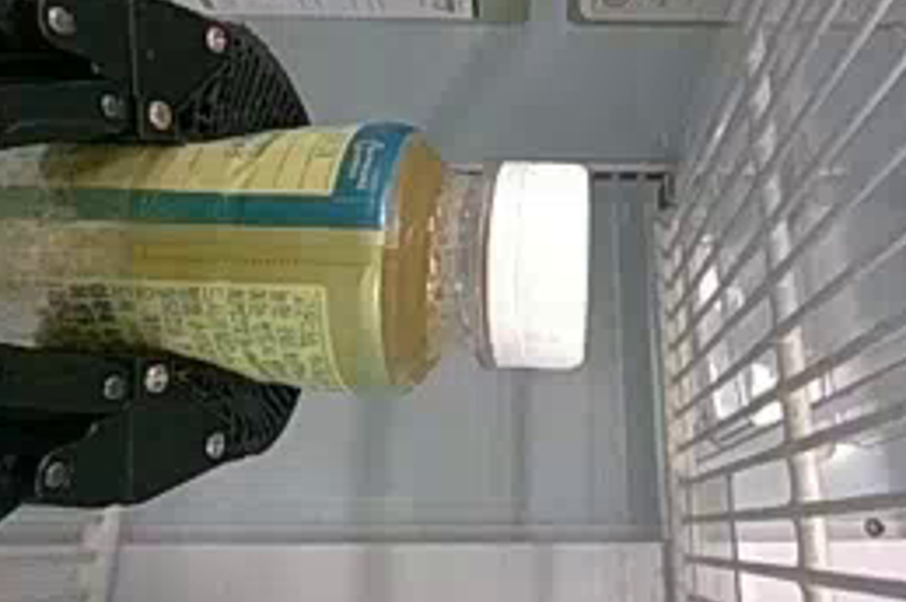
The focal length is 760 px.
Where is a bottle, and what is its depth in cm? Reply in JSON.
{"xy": [299, 257], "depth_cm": 13.6}
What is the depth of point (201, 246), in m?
0.139
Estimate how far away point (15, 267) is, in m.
0.144
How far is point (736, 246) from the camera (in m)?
0.294
